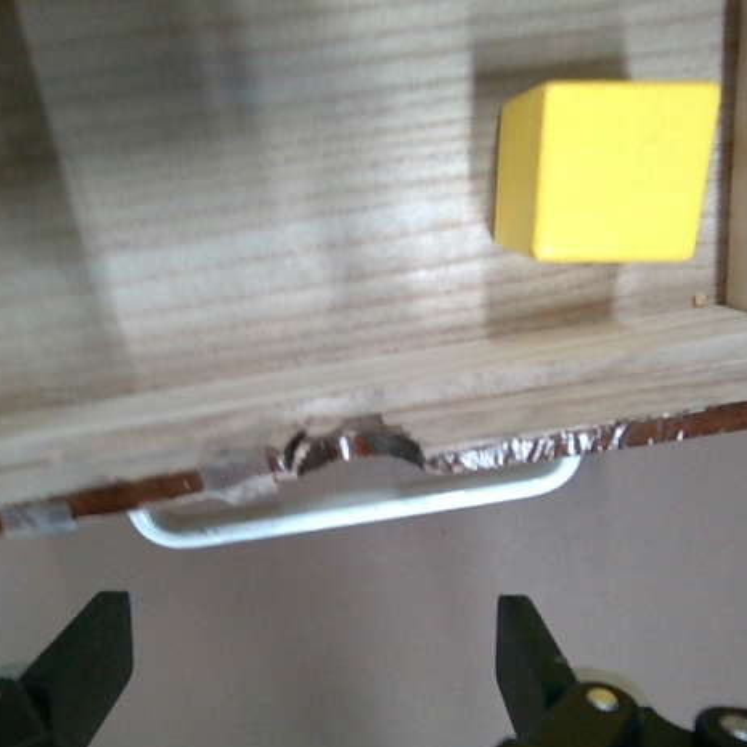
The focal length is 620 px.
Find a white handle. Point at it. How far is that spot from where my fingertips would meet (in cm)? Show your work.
Where the fingertips would meet: at (314, 628), depth ≈ 16.4 cm
White handle: at (172, 529), depth ≈ 21.9 cm
Forward = object depth - fingertip depth = 21.9 - 16.4 = 5.5 cm
Right of the fingertips ≈ -5.3 cm
Down from the fingertips ≈ -1.4 cm
Straight-line distance = sqrt(forward^2 + right^2 + down^2) = sqrt(5.5^2 + (-5.3)^2 + (-1.4)^2) = 7.8 cm
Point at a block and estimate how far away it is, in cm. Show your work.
Pixel: (603, 159)
Edge pixels: (498, 170), (706, 173)
Size in pixels = sqrt((706 - 498)^2 + (173 - 170)^2) = 208 px
Real size ≈ 6.3 cm
Distance from the camera = focal length * real size / size in pixels = 620 * 6.3 / 208 = 18.8 cm
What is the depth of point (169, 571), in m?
0.393
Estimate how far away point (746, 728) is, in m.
0.095
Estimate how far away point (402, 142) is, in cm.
21.7
